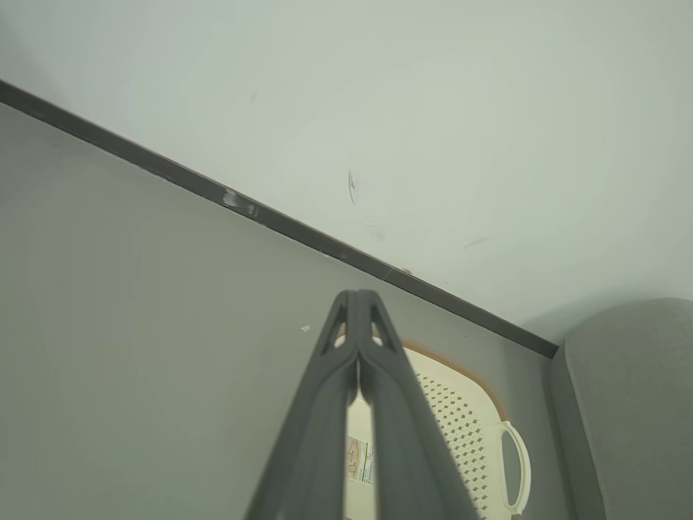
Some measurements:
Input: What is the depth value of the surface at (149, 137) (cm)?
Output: Approximately 67.2 cm
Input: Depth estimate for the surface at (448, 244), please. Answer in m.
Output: Approximately 0.690 m
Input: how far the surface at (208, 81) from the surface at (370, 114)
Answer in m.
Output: Approximately 0.270 m
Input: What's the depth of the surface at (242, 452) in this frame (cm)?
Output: Approximately 47.1 cm
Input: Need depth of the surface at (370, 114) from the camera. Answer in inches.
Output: Approximately 21.5 in
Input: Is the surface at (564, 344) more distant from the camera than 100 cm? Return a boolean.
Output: False
